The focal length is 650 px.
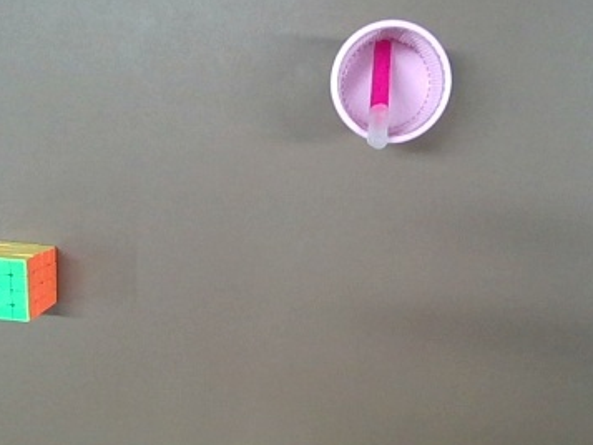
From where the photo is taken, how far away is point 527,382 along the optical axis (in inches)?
24.48

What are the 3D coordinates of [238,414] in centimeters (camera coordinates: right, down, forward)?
(-6.0, 19.9, 65.8)

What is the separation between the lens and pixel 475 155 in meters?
0.587

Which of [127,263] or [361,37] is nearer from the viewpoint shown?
[361,37]

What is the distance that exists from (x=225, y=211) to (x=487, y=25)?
0.290 m

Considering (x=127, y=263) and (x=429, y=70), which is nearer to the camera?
(x=429, y=70)

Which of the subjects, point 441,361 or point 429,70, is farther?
point 441,361

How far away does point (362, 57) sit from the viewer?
577mm

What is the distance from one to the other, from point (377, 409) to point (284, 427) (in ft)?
0.322

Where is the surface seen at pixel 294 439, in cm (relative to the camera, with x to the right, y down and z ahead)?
(-0.2, 22.6, 65.7)

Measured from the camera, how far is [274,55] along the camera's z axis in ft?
1.931

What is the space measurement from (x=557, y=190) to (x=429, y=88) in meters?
0.150

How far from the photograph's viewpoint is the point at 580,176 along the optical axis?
58.1 centimetres

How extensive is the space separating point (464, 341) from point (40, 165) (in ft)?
1.457

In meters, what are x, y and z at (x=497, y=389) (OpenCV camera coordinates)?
(0.200, 0.166, 0.626)

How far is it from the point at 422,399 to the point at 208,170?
0.310 metres

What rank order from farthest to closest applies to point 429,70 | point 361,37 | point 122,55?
point 122,55 > point 429,70 > point 361,37

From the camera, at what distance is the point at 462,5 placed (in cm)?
56.5

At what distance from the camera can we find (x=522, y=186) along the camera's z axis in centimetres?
58.8

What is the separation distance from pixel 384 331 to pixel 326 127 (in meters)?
0.205

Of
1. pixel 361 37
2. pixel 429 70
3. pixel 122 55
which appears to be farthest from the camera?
pixel 122 55

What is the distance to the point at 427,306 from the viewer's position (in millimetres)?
617

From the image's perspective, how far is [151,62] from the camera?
60.0 cm
